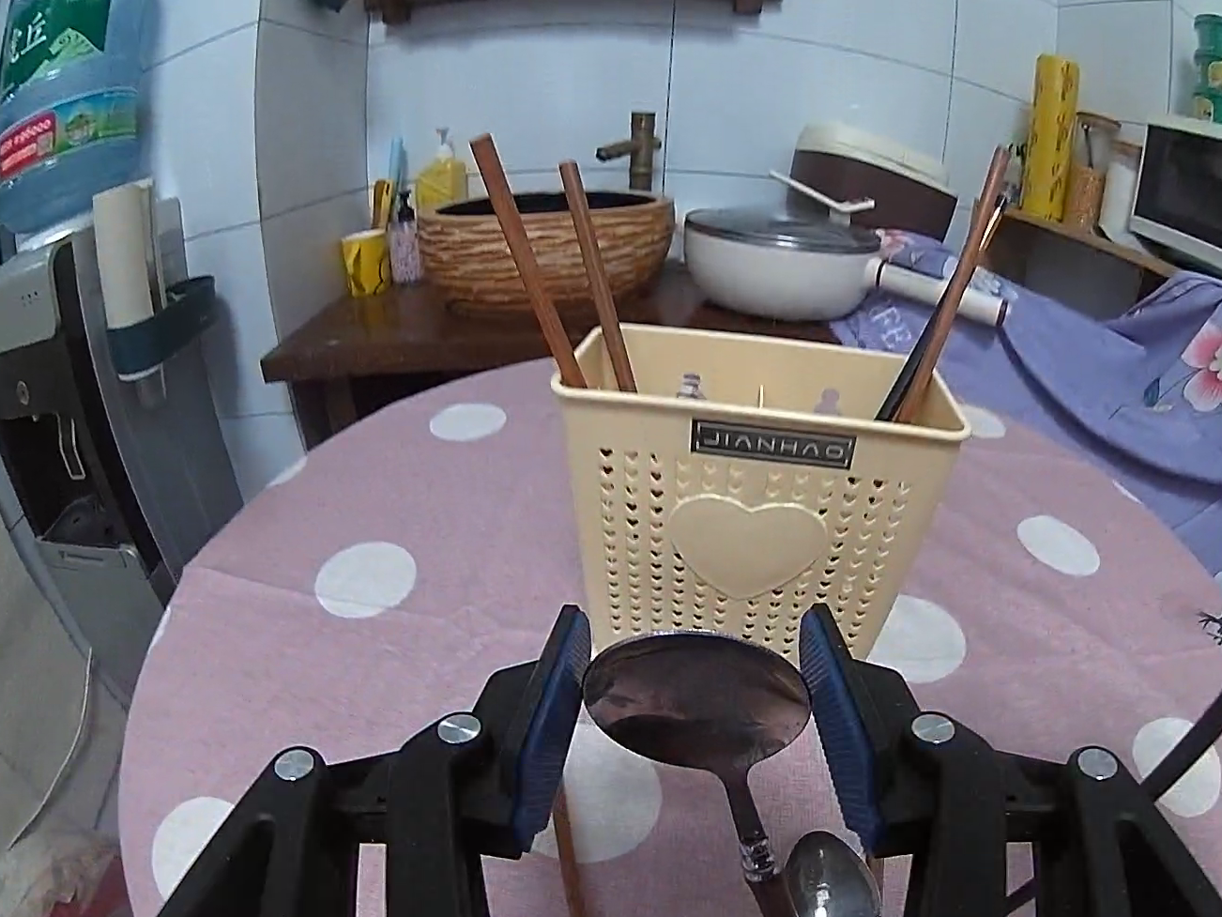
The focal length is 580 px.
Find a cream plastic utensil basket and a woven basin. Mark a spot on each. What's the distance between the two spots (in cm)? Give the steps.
Cream plastic utensil basket: at (758, 500), depth ~ 19.8 cm
Woven basin: at (461, 241), depth ~ 64.9 cm
Gap across the image ~ 43.4 cm
Depth gap = 64.9 - 19.8 = 45.1 cm
Straight-line distance = sqrt(gap across the image**2 + depth gap**2) = sqrt(43.4**2 + 45.1**2) = 62.6 cm
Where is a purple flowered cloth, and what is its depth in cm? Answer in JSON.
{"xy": [1186, 407], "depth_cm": 54.9}
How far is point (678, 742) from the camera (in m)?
0.12
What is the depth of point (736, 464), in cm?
19.2
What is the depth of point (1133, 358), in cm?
65.5
